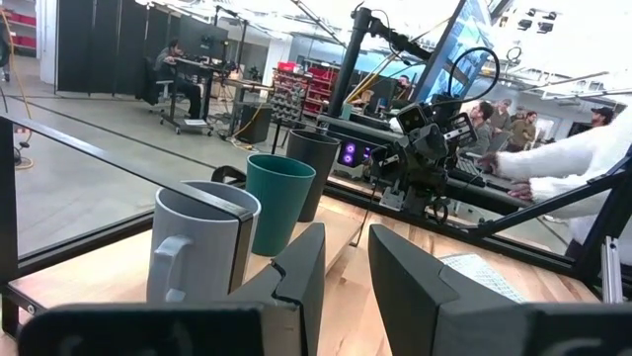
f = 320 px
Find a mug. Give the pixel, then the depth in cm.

(197, 242), 24.1 cm

